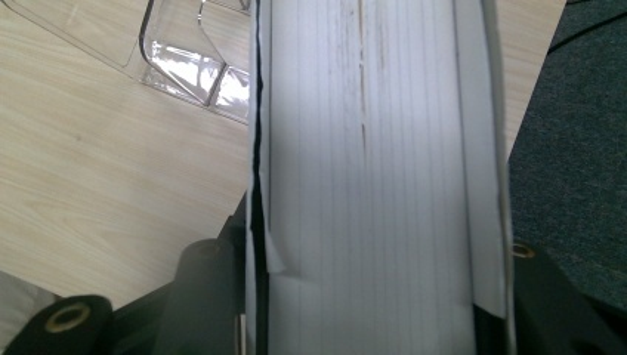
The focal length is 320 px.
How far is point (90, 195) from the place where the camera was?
1.036 ft

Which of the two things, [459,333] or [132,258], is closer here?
[459,333]

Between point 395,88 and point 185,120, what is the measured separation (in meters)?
0.283

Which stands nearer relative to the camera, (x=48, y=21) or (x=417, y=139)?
(x=417, y=139)

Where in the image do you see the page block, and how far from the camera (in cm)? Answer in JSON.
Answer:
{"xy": [370, 184], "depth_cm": 6.8}

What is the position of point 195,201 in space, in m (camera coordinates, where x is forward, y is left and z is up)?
(0.310, 0.113, -0.024)

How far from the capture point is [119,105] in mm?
316

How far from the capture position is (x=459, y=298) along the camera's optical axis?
0.215 feet

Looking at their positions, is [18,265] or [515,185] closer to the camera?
[18,265]

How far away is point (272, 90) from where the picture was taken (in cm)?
7.0

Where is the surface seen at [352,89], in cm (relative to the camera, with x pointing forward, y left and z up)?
(7.0, -0.9, 1.9)

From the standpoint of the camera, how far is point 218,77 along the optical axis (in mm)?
310

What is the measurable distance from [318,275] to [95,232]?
12.98 inches

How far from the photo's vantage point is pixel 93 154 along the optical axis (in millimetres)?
316

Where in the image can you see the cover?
[262,222]

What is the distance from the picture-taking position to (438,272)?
0.217 ft

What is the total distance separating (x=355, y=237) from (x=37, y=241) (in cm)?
38.1

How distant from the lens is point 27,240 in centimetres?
31.8

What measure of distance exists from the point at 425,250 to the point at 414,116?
0.094 ft
